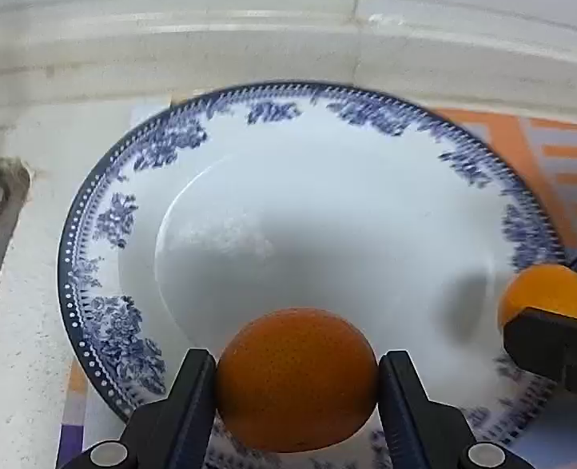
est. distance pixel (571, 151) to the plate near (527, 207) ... 3.7 in
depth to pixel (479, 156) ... 9.6 in
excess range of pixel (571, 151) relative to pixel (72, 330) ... 4.6 in
